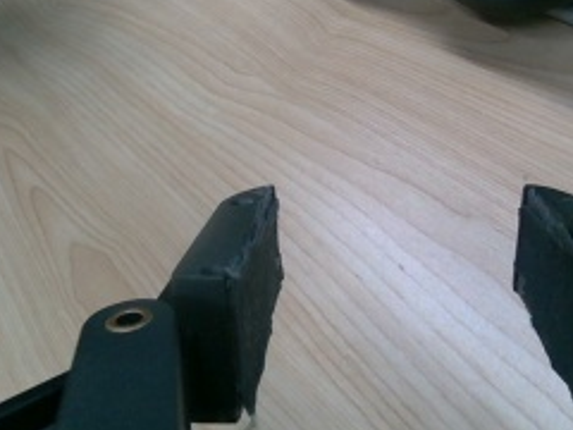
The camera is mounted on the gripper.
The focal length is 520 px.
Q1. Give the depth of the spot at pixel (495, 22) relative to the camera. Answer in cm. Format: JSON
A1. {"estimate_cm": 25.2}

Q2. From this vantage point, how far off is the spot at pixel (115, 120), in cm? Format: JSON
A2. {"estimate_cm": 32.1}

Q3. I'd like to know which is nearer the camera: the spot at pixel (292, 357) or the spot at pixel (60, 247). Format: JSON
A3. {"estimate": "spot at pixel (292, 357)"}

Q4. Out of the spot at pixel (299, 17) and the spot at pixel (285, 118), which one is the farther away? Format: JSON
A4. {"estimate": "spot at pixel (299, 17)"}

